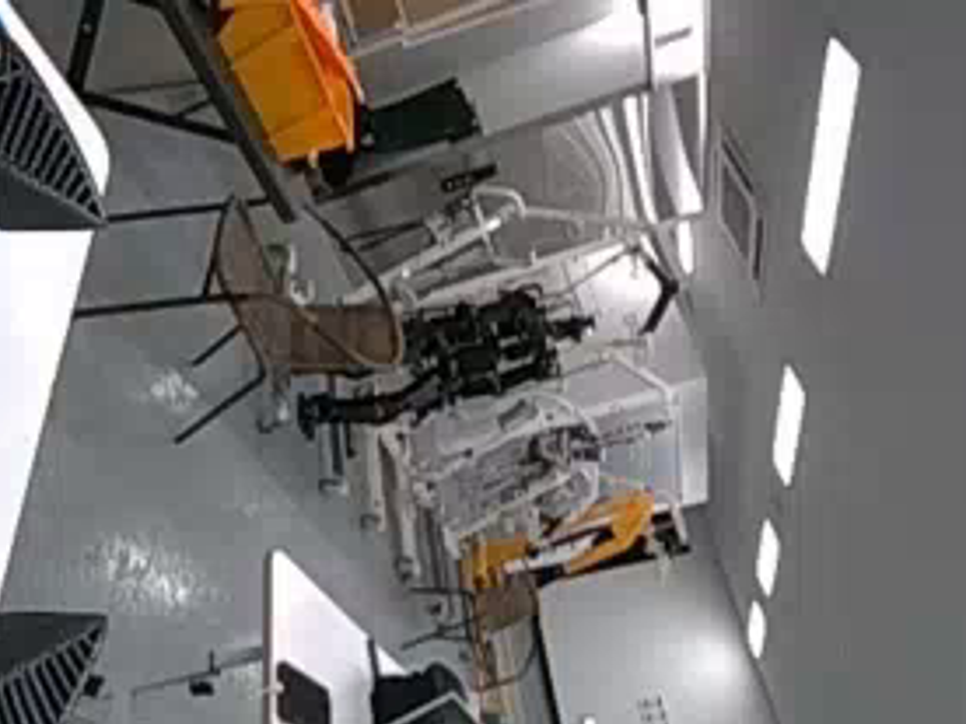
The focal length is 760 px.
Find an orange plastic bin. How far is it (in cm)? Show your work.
Pixel: (292, 64)
Endpoints: (250, 95), (337, 49)
Apparent span = sqrt((337 - 250)^2 + (95 - 49)^2) = 98 px
Actual span: about 18.5 cm
Distance from the camera = focal length * actual span / apparent span = 760 * 18.5 / 98 = 143.5 cm
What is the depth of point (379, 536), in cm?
436.0
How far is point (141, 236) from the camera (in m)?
2.576
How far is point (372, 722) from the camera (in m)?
1.329
